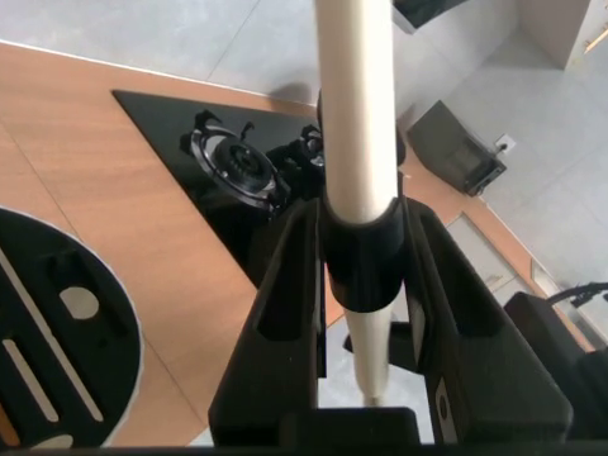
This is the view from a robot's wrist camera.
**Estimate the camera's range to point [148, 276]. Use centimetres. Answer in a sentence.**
In camera coordinates, point [148, 276] has a depth of 50.3 centimetres.

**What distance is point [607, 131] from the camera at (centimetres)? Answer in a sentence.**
Point [607, 131] sits 144.2 centimetres from the camera.

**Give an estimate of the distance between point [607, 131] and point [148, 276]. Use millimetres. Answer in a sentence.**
A straight line from point [607, 131] to point [148, 276] would be 1669 millimetres long.

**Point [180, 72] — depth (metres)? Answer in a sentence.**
Looking through the camera, point [180, 72] is about 0.873 metres away.

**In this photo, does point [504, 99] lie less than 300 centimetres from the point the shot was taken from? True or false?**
True

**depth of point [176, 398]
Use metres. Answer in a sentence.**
Point [176, 398] sits 0.428 metres from the camera.

